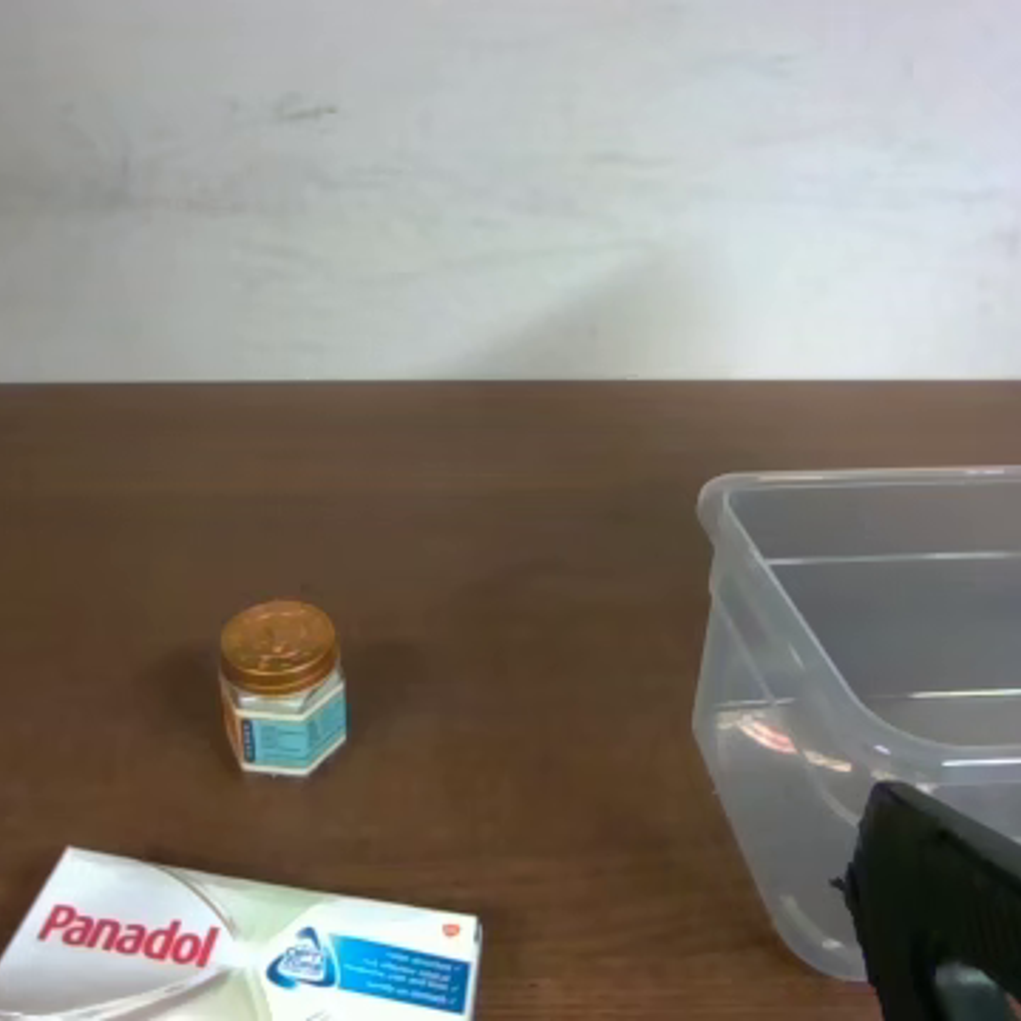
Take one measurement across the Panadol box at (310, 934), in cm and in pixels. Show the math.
Real size: about 12.3 cm
Edges: (15, 934), (480, 934)
Apparent size = 480 - 15 = 465 px
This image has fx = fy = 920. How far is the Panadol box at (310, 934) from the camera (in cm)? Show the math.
Depth = focal length * real size / apparent size = 920 * 12.3 / 465 = 24.3 cm
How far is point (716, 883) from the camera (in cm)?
28.7
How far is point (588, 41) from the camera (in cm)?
53.1
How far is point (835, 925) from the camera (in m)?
0.256
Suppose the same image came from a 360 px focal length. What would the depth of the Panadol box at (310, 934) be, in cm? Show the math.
Depth = focal length * real size / apparent size = 360 * 12.3 / 465 = 9.5 cm
